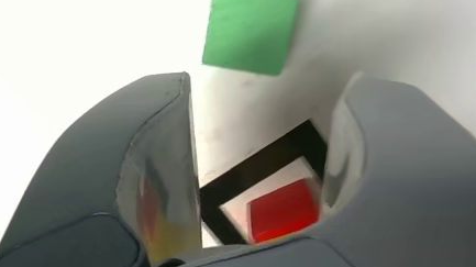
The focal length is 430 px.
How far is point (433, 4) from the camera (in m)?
0.230
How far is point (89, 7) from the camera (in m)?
0.247
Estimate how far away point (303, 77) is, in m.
0.250
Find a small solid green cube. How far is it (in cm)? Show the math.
Pixel: (251, 18)
Endpoints: (209, 21), (291, 35)
Span in pixels = √((291 - 209)² + (35 - 21)²) = 83 px
Actual span ≈ 3.9 cm
Distance from the camera = focal length × actual span / span in pixels = 430 × 3.9 / 83 = 20.2 cm
